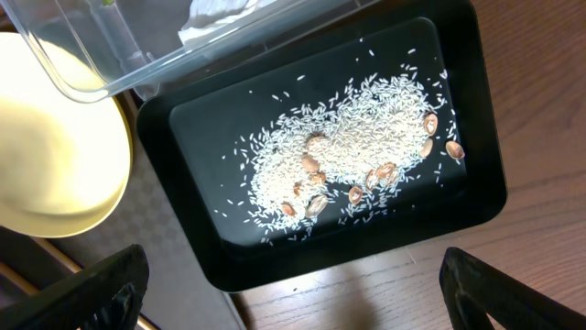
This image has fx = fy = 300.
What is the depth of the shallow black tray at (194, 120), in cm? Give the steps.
Real span ≈ 27.8 cm
Opposite edges: (165, 189), (489, 96)
Apparent span = √((489 − 165)² + (189 − 96)²) = 337 px
Distance from the camera = focal length × real span ÷ apparent span = 300 × 27.8 ÷ 337 = 24.7 cm
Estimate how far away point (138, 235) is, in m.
0.306
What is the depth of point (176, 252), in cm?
31.0
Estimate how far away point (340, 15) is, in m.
0.244
